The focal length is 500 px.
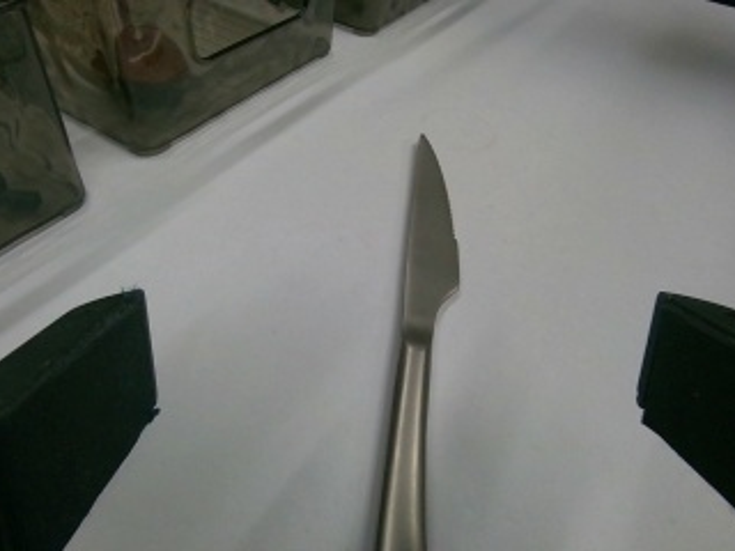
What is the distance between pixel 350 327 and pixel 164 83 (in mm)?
131

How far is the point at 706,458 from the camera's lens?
76mm

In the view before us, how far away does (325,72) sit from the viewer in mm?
290

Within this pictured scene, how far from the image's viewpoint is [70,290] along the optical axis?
0.552 ft

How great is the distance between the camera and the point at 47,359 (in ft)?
0.215

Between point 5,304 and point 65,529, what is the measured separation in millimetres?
128

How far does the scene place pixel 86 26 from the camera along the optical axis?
0.600 ft

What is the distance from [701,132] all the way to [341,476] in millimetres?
294

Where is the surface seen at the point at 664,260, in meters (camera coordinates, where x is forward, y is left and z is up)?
(0.217, -0.127, 0.006)

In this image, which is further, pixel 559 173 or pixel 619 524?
pixel 559 173

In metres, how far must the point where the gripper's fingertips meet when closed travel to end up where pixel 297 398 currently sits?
0.057

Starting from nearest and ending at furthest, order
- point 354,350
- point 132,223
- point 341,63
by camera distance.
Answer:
point 354,350 → point 132,223 → point 341,63

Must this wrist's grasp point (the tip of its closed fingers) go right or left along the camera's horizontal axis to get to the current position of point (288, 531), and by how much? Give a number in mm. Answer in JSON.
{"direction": "left", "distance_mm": 26}

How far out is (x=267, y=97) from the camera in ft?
0.869

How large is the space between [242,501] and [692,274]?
19.9cm

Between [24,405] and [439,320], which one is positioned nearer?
[24,405]

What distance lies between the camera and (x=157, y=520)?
12.5cm

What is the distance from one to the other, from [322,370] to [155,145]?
0.133m

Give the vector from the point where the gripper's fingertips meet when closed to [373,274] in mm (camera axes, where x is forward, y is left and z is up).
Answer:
(77, 4, 8)

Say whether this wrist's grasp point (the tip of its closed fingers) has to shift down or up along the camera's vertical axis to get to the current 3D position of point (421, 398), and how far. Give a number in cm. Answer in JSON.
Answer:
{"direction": "down", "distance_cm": 3.0}

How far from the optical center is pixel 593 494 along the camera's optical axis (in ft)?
0.474

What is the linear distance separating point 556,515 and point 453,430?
0.116 ft

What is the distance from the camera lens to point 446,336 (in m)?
0.175

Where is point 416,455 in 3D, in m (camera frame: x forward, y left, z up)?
(0.141, -0.014, -0.051)

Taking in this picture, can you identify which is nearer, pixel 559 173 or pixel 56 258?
pixel 56 258

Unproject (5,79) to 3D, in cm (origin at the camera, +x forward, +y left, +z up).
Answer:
(15.0, 11.2, 6.1)

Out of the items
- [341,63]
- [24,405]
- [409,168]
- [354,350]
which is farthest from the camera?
[341,63]
